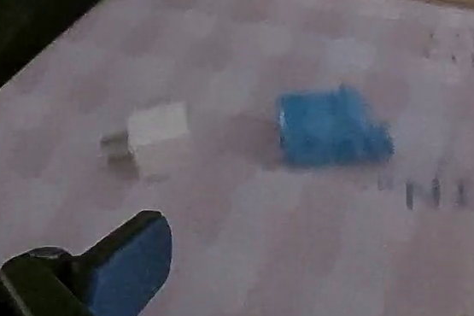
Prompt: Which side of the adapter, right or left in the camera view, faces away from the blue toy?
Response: left

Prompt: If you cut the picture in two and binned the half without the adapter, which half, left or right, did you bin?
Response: right

